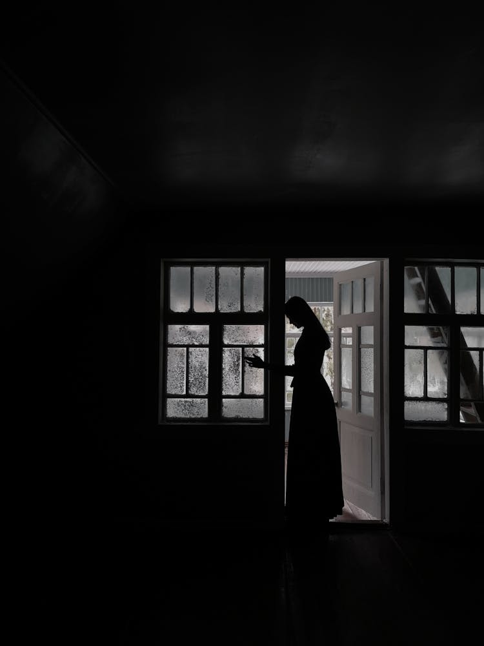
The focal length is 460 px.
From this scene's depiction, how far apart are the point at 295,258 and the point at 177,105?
6.44 feet

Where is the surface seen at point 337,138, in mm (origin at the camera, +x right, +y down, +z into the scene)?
(511, -989, 2471)

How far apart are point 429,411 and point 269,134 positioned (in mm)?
2661

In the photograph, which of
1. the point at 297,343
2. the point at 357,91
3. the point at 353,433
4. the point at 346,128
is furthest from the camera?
the point at 353,433

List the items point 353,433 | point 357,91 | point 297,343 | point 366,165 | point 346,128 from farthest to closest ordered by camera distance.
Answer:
point 353,433, point 297,343, point 366,165, point 346,128, point 357,91

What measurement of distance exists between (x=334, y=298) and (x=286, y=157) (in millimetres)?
2174

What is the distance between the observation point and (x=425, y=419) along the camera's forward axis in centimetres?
385

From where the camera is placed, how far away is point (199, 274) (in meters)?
3.96

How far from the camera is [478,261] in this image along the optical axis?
12.6ft

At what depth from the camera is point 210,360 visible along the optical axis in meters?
3.90

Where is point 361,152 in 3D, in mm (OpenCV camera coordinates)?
(689, -982, 2648)

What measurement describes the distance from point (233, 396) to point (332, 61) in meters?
2.72

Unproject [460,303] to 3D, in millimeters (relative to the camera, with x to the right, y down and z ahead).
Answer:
(1835, -165, 3869)

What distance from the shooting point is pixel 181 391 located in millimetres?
3910

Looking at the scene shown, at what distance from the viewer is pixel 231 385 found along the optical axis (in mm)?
3908

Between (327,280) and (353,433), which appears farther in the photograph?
(327,280)

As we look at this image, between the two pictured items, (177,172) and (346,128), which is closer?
(346,128)

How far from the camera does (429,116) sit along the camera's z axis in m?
2.21

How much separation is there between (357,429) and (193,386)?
1549 millimetres

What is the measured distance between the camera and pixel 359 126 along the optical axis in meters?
2.32

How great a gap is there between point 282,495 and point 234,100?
9.64ft

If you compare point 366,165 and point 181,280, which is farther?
point 181,280

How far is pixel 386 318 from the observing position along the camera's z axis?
12.6 feet
